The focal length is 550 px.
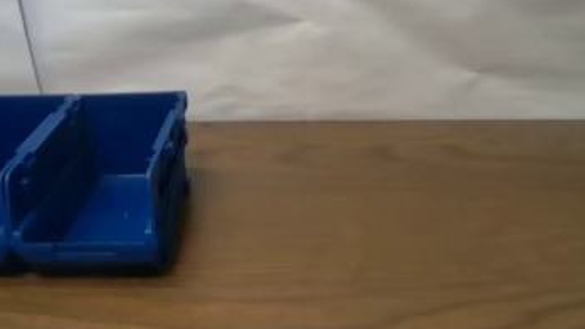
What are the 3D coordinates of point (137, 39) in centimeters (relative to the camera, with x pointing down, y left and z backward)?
(-12.9, 16.1, -56.8)

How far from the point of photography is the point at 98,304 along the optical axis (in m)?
0.35

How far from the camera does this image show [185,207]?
1.495ft

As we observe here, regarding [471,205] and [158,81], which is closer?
[471,205]

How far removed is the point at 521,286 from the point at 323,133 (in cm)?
27.1

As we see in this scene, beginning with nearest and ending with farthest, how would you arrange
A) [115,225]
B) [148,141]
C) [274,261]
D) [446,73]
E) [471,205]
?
[274,261], [115,225], [471,205], [148,141], [446,73]

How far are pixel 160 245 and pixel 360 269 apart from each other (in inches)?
5.46

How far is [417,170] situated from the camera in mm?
513

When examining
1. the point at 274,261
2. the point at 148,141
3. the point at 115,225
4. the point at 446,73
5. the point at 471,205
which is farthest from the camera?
the point at 446,73

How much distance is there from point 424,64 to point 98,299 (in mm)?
400

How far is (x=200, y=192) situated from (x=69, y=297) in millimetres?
155

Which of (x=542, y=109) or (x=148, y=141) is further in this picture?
(x=542, y=109)

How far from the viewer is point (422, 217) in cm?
44.4

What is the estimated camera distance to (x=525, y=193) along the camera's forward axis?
477 mm

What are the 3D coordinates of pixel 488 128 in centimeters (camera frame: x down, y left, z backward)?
(-3.7, -20.6, -59.6)

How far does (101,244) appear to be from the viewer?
35.4cm

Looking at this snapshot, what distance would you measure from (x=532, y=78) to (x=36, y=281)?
0.51 metres

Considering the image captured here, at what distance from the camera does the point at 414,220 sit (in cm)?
43.9

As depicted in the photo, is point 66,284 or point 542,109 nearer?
point 66,284

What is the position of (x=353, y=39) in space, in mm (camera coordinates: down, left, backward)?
(-127, -62, -571)

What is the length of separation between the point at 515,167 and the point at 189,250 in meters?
0.31

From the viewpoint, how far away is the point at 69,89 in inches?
23.31

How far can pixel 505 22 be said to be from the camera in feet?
1.86
